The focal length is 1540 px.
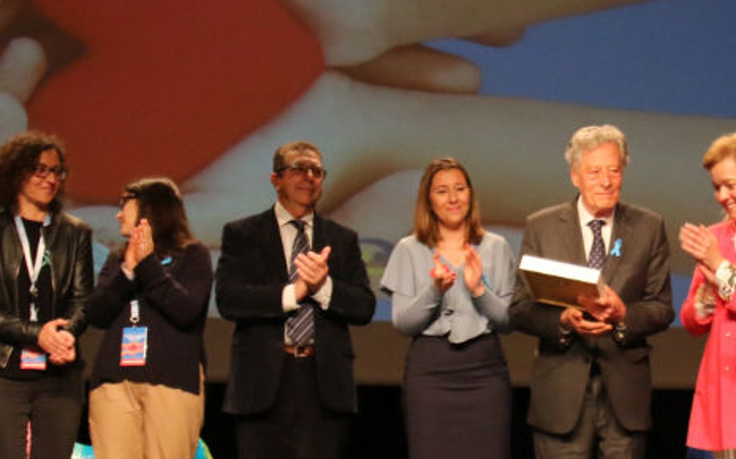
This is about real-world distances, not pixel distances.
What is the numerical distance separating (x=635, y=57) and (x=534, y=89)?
0.48 meters

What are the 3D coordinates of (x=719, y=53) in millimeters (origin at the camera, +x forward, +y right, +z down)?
(6602, 1512, -760)

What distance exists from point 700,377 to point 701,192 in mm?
1997

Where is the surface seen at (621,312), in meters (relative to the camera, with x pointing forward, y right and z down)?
(4.59, 0.75, 0.25)

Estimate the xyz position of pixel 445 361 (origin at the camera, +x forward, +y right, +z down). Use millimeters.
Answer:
(4776, 240, 408)

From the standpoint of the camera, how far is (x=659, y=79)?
21.5ft

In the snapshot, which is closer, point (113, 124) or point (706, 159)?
point (706, 159)

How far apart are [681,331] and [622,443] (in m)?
2.01

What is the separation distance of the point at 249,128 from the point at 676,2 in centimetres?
194

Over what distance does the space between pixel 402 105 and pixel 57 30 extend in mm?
1424

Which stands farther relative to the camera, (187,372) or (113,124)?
(113,124)

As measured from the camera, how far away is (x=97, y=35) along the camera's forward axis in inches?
241

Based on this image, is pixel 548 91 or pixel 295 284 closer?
pixel 295 284

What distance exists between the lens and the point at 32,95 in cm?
604

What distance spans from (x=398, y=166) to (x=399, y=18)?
0.62m

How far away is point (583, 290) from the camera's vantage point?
14.6ft

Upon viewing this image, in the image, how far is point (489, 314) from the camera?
4784mm

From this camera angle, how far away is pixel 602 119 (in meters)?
6.51

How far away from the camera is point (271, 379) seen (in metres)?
4.86

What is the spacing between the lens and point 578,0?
6.52 meters

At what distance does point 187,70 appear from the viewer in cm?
616
